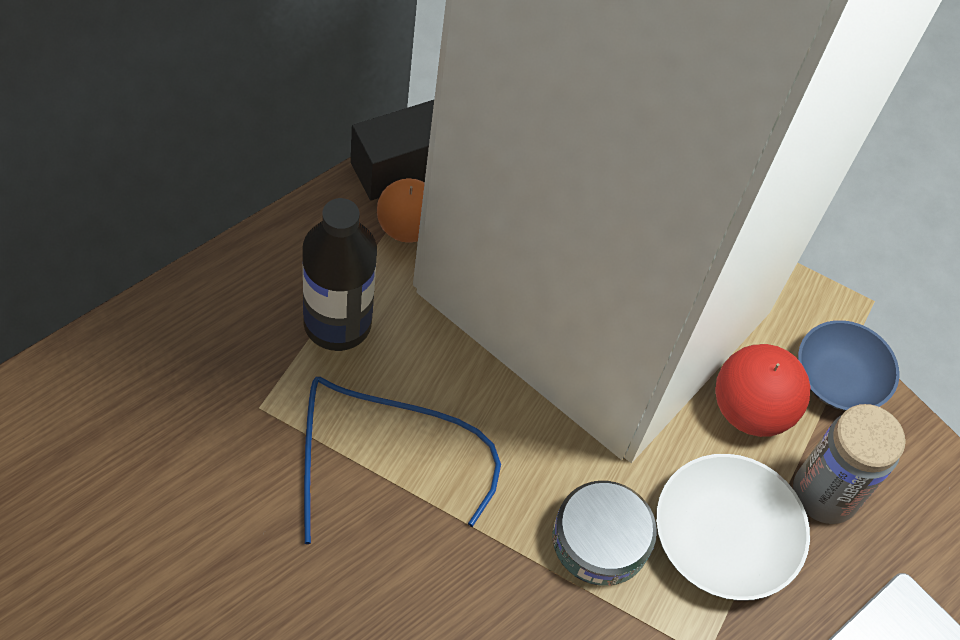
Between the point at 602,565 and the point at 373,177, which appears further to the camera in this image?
the point at 373,177

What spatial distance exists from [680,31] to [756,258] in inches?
10.66

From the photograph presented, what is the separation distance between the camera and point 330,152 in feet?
6.001

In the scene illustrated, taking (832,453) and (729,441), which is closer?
(832,453)

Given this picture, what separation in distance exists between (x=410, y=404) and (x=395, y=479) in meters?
0.072

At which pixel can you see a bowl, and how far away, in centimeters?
[848,365], 133.1 centimeters

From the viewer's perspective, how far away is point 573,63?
940 millimetres

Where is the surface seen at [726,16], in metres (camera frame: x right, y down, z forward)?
(0.142, -0.174, 0.815)

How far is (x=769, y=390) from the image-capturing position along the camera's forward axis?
1.228 m

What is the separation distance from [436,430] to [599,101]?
0.412 metres

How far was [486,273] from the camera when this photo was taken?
47.64 inches

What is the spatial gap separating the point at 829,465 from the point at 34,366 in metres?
0.693

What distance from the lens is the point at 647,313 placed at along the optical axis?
1076mm

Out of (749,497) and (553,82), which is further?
(749,497)

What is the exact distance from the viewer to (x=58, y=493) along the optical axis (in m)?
1.195

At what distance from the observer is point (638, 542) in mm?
1186

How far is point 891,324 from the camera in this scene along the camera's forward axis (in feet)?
7.487

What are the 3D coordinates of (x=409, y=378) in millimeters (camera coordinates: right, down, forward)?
(-64, 53, 1281)
